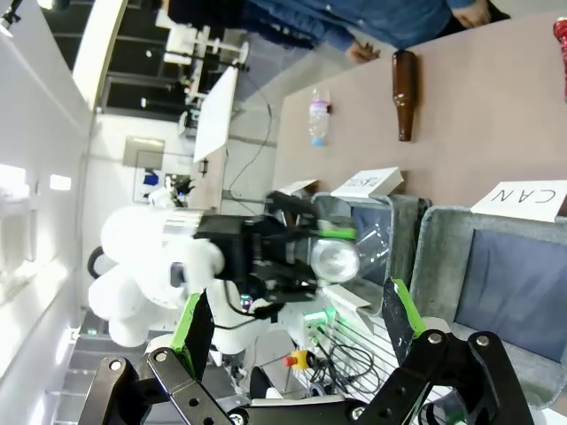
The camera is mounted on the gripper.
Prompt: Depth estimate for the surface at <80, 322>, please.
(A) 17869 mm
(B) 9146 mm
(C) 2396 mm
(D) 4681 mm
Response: (D) 4681 mm

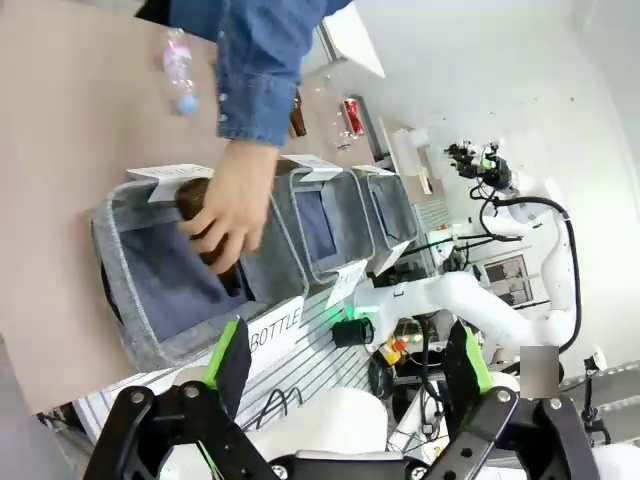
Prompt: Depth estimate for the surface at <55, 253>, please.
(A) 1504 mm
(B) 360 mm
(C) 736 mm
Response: (B) 360 mm

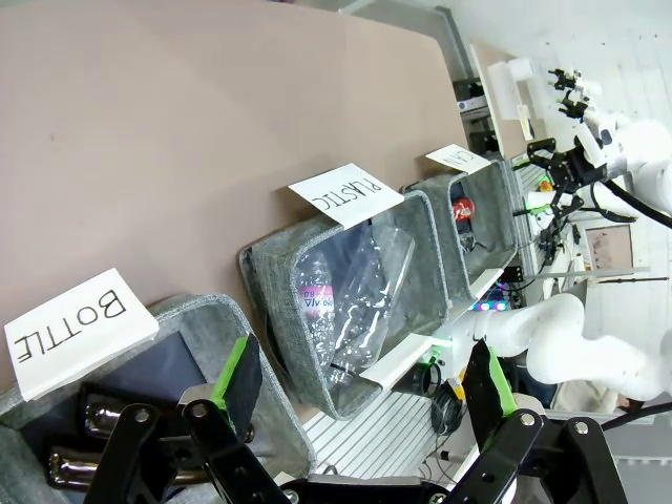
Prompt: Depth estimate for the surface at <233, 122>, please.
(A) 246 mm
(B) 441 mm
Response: (B) 441 mm

